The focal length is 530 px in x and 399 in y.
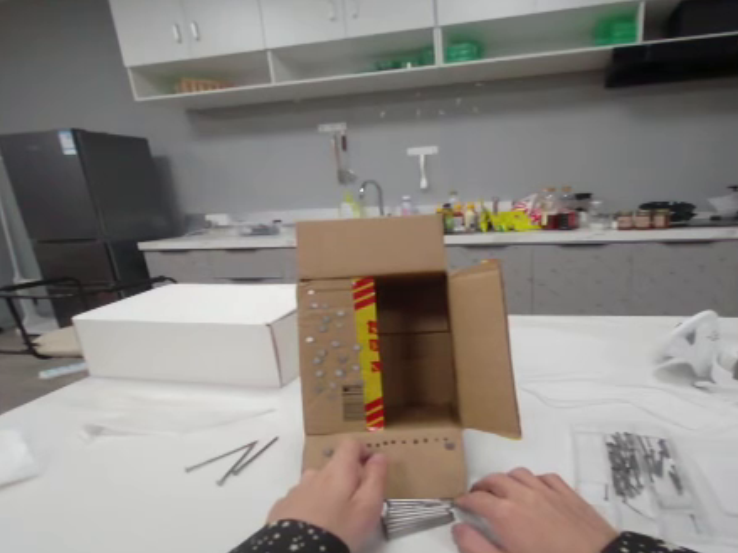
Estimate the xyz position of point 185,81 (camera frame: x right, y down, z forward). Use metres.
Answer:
(-0.916, -1.308, 2.848)

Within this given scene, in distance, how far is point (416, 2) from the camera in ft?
7.495

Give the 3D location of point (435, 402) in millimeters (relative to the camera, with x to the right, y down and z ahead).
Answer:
(86, 214, 656)

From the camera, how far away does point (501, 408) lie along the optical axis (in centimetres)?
42.9

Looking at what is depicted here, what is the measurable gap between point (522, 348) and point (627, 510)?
0.403 meters

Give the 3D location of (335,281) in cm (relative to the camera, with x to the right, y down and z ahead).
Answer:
(-3.1, 0.8, 52.1)

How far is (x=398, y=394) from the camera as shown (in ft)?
2.119

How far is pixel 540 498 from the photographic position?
36.3 centimetres

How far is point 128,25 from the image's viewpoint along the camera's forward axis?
279.0 cm

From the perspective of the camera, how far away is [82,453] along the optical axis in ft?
1.940

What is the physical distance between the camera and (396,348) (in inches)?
24.97

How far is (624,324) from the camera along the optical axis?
865 millimetres

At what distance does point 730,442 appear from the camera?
19.56 inches
